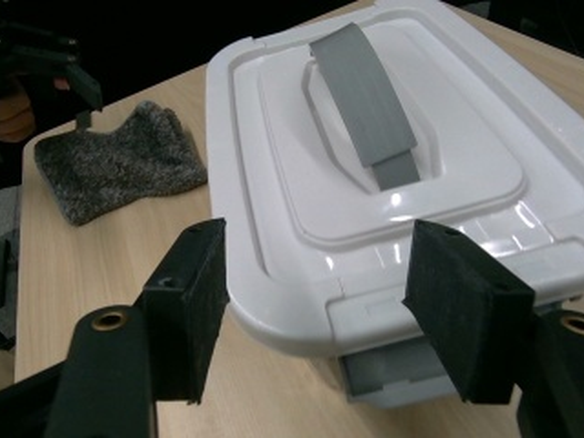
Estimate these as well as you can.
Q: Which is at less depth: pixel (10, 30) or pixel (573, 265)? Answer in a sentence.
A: Comparing how far pixel (10, 30) and pixel (573, 265) are from the camera, the nearer is pixel (573, 265).
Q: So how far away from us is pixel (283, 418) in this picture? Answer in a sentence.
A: From the look of it, pixel (283, 418) is 9.6 inches from the camera.
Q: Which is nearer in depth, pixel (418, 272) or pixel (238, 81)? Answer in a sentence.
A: Looking at pixel (418, 272) and pixel (238, 81), the camera sits closer to pixel (418, 272).
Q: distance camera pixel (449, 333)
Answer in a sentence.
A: The distance from the camera to pixel (449, 333) comes out to 3.3 inches.
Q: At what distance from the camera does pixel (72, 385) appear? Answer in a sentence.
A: From the look of it, pixel (72, 385) is 2.0 inches from the camera.
